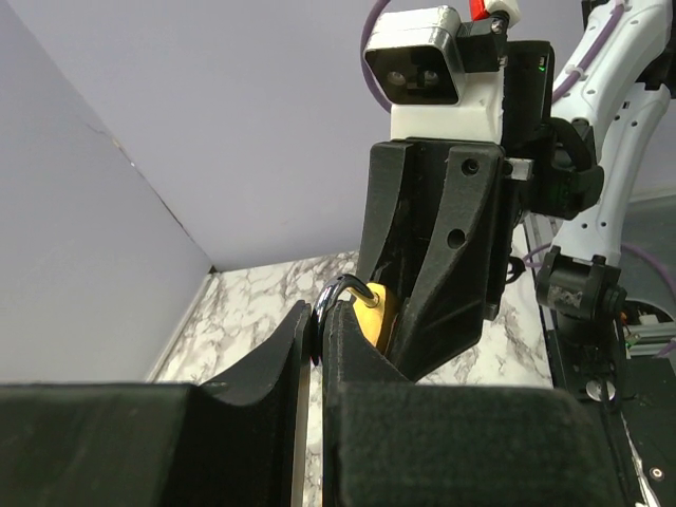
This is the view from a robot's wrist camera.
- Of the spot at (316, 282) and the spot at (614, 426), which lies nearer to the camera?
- The spot at (614, 426)
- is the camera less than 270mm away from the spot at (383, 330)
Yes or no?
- Yes
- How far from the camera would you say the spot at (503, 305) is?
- 641mm
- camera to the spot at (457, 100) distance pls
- 199mm
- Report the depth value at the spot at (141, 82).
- 761mm
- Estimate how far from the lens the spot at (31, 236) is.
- 680mm
